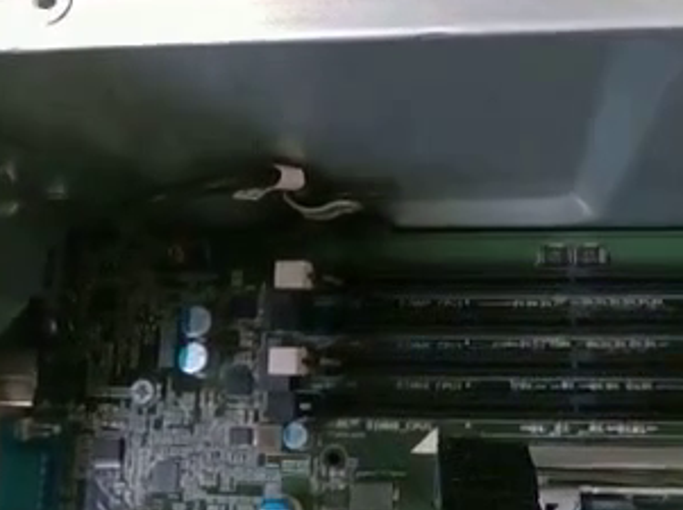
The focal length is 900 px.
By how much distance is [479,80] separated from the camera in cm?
13.7

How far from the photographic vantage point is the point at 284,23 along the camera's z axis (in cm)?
8.5

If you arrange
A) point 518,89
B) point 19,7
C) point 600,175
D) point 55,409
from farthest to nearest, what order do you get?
point 55,409
point 600,175
point 518,89
point 19,7

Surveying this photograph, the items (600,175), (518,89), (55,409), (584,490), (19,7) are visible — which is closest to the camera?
(19,7)

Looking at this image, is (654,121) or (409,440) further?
(409,440)

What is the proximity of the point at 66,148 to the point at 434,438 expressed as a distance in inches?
4.38

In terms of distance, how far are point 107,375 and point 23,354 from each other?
0.03 metres

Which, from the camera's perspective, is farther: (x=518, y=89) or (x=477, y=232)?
(x=477, y=232)

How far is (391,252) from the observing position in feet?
0.76

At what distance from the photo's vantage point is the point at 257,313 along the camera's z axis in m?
0.23

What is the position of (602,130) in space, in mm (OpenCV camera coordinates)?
(46, -22, 154)

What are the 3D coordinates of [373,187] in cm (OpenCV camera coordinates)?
(0.8, -1.6, 20.6)

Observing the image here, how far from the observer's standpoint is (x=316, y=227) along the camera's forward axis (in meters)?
0.23

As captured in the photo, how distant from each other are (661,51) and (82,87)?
8.7 centimetres

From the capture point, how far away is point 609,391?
0.704 ft

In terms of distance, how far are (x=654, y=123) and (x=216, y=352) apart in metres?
0.13

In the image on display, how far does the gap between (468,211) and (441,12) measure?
0.14 meters

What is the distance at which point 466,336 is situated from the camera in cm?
22.3

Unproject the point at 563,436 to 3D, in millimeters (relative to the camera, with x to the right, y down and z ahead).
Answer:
(54, 44, 215)

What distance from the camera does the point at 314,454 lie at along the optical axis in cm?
22.7

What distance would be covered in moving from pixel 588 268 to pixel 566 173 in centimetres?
4.1

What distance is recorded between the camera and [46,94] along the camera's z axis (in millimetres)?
143

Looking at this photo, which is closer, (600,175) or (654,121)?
(654,121)
